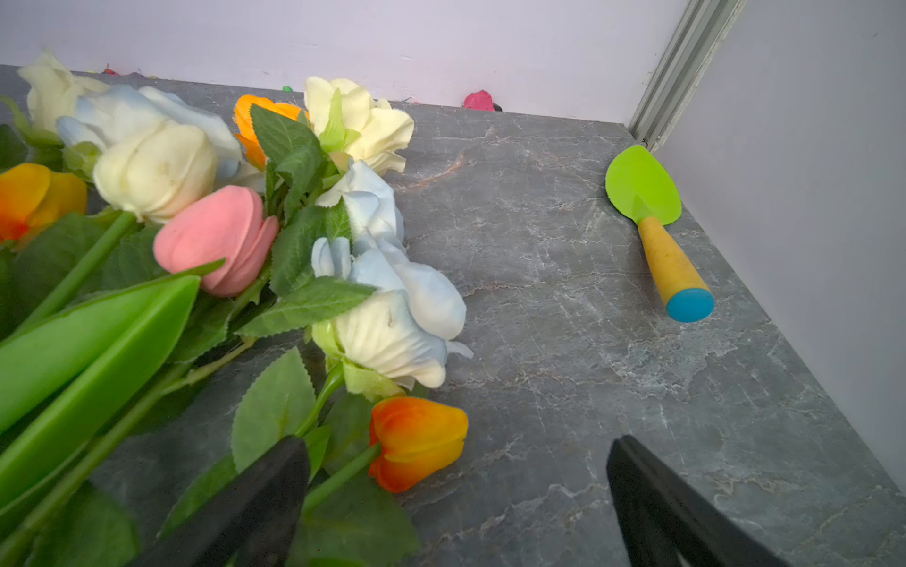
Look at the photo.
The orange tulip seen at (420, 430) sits 1.4 in from the gripper's fingertips.
